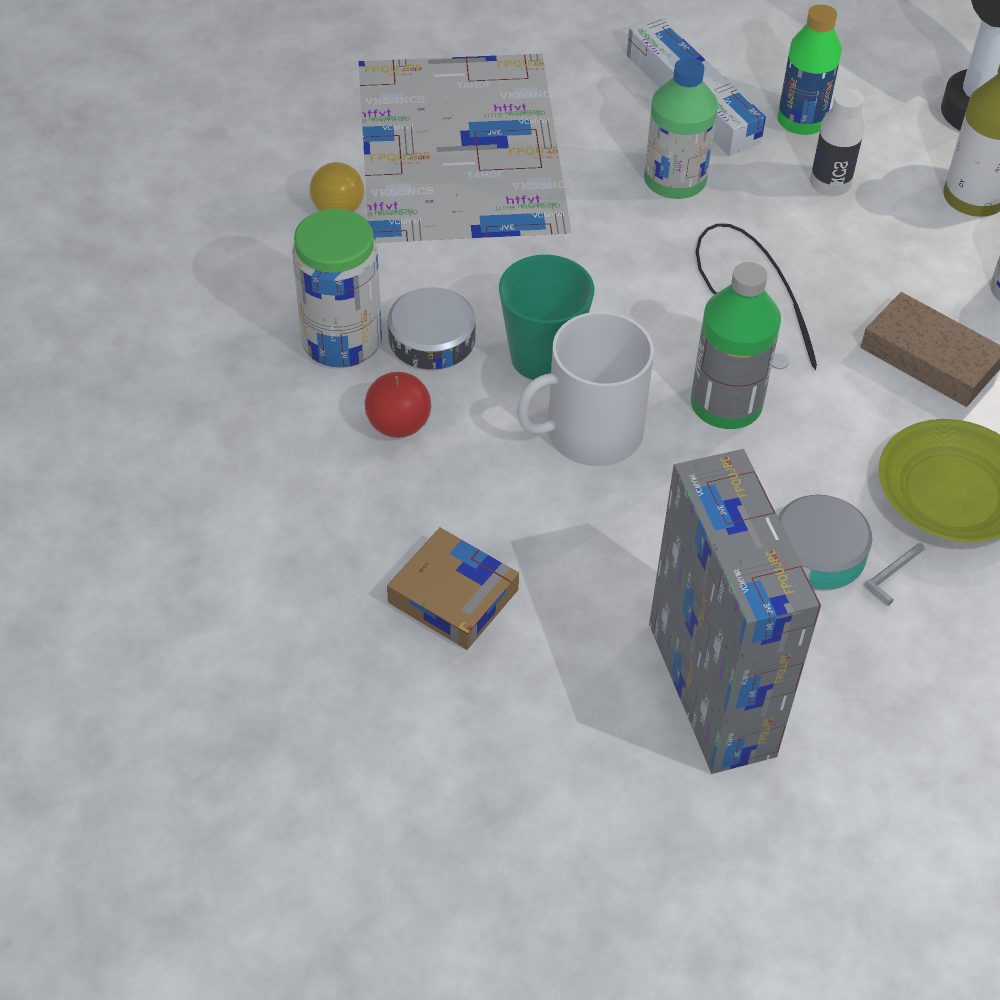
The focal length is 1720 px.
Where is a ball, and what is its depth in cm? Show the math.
Position in the image: (336, 187)
Endpoints: (310, 185), (363, 187)
Apparent span = sqrt((363 - 310)^2 + (187 - 185)^2) = 53 px
True span: about 5.4 cm
Depth = focal length * true span / apparent span = 1720 * 5.4 / 53 = 175.2 cm
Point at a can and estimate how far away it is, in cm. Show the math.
Position in the image: (431, 328)
Endpoints: (388, 329), (475, 329)
Apparent span = 475 - 388 = 87 px
True span: about 8.4 cm
Depth = focal length * true span / apparent span = 1720 * 8.4 / 87 = 166.1 cm
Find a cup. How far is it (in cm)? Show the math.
Position in the image: (541, 299)
Endpoints: (509, 350), (567, 258)
Apparent span = sqrt((567 - 509)^2 + (350 - 258)^2) = 109 px
True span: about 10.3 cm
Depth = focal length * true span / apparent span = 1720 * 10.3 / 109 = 162.5 cm
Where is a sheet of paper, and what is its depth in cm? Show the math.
Position in the image: (460, 149)
Endpoints: (364, 152), (556, 142)
Apparent span = sqrt((556 - 364)^2 + (152 - 142)^2) = 192 px
True span: about 21.0 cm
Depth = focal length * true span / apparent span = 1720 * 21.0 / 192 = 188.1 cm
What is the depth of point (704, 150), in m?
1.781
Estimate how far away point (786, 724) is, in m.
1.369
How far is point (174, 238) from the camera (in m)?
1.772
